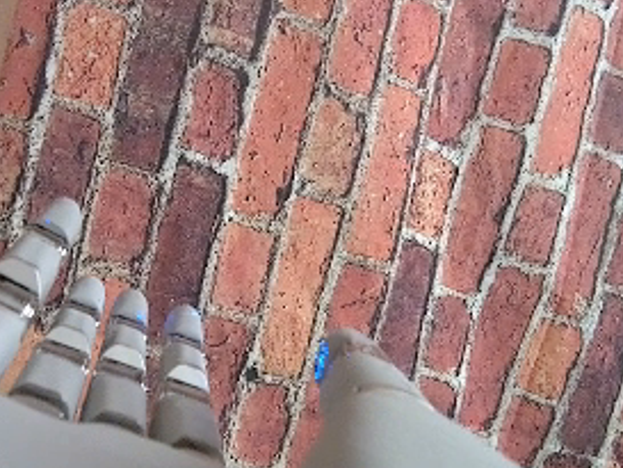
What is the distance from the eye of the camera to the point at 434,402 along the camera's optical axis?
25.50 inches

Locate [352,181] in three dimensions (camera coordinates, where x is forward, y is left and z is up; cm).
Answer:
(60.2, -3.7, 5.0)

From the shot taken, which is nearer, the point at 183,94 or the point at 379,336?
the point at 183,94

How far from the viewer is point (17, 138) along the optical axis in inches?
17.78

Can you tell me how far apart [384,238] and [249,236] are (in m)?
0.157

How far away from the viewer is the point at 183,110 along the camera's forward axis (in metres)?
0.526

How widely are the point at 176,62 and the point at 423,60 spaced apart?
0.278m

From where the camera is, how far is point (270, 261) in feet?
1.845

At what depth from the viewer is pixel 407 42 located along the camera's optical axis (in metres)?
0.638

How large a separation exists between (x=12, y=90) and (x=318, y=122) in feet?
1.039

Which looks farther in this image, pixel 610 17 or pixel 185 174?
pixel 610 17

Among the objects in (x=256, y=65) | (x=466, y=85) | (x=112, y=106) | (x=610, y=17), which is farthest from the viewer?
(x=610, y=17)

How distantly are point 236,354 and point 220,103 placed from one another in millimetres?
246

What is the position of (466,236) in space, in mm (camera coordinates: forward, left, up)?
(672, -168, -7)

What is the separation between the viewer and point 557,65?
28.15 inches

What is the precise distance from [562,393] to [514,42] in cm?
38.8

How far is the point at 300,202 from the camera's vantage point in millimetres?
576

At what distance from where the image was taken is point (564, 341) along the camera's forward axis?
28.00 inches

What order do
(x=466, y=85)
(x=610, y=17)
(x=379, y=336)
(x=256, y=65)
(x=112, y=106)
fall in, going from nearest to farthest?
(x=112, y=106)
(x=256, y=65)
(x=379, y=336)
(x=466, y=85)
(x=610, y=17)

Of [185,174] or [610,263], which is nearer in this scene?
[185,174]

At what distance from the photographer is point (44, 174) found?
1.514 feet

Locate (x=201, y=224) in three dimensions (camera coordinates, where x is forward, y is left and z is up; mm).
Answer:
(530, 116, 10)

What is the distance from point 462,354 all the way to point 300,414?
211 millimetres
